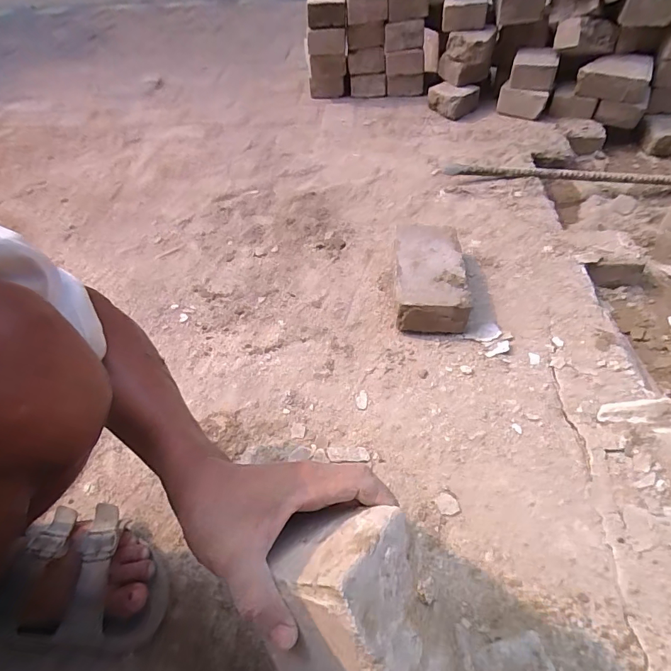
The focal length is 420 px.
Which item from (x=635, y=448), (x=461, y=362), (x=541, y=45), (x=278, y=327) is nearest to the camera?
(x=635, y=448)

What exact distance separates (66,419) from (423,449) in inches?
15.57

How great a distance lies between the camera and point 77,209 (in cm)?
94.7

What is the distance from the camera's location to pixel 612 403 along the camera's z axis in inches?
20.71

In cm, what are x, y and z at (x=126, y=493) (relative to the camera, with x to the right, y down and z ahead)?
(-25.4, 19.2, 51.0)

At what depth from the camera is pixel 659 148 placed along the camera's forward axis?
39.69 inches

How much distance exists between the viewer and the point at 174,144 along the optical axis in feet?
3.73

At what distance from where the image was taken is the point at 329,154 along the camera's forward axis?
107.9 centimetres

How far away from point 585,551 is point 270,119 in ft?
3.98

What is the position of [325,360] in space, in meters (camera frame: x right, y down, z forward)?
(-0.015, 0.037, 0.608)

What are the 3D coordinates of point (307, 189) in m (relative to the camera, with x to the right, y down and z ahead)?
(-0.062, -0.322, 0.927)

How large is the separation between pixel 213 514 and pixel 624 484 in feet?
1.49

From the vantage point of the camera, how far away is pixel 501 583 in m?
0.42

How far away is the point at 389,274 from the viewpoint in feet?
2.33

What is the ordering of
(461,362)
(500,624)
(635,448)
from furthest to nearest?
(461,362) → (635,448) → (500,624)

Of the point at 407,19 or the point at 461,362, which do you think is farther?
the point at 407,19

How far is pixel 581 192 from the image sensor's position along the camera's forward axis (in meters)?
0.97

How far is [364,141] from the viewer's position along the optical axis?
108.1 centimetres

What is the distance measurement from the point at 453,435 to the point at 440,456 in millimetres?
33

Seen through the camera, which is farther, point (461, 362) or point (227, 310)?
point (227, 310)

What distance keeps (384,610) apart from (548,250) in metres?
0.70

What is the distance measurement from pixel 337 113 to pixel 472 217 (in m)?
0.60

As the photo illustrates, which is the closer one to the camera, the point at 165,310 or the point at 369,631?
the point at 369,631
